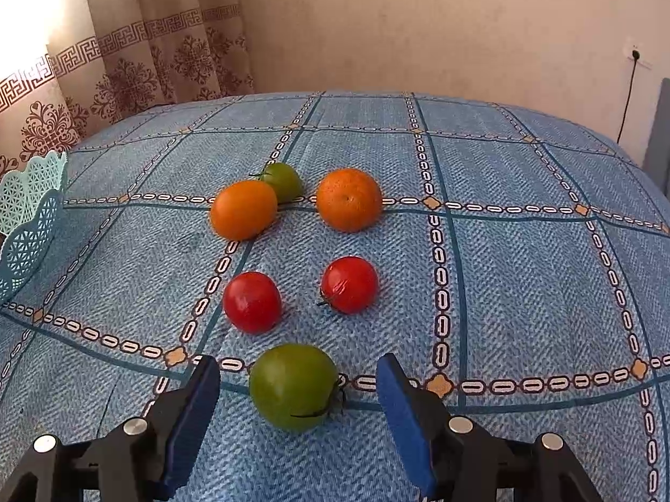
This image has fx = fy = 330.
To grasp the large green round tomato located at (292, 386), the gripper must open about 33 millimeters.
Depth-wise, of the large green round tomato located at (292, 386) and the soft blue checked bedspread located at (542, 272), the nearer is the large green round tomato.
